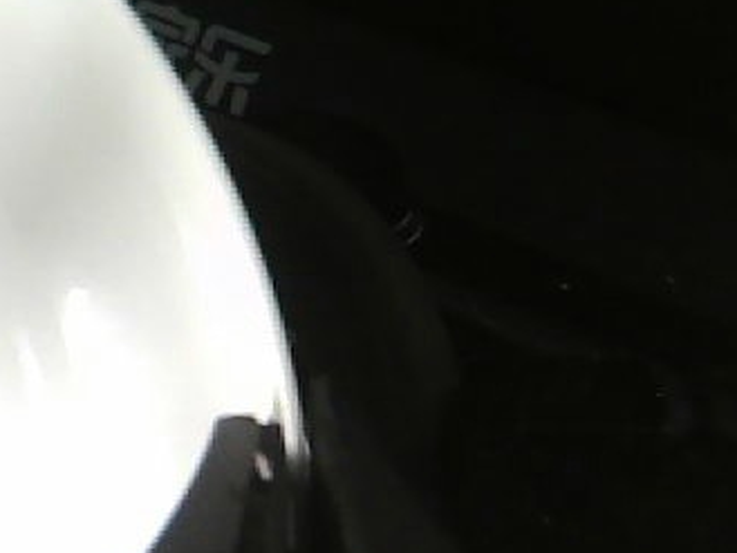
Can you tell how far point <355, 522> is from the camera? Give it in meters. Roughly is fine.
The depth is 0.09m.
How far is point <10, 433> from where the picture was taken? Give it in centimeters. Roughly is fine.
That's 15cm.
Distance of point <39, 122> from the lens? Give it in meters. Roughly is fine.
Around 0.14m.
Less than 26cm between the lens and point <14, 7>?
Yes.
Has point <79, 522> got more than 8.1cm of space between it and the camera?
Yes.
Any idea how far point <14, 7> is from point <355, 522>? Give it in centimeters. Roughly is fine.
Just about 9cm.
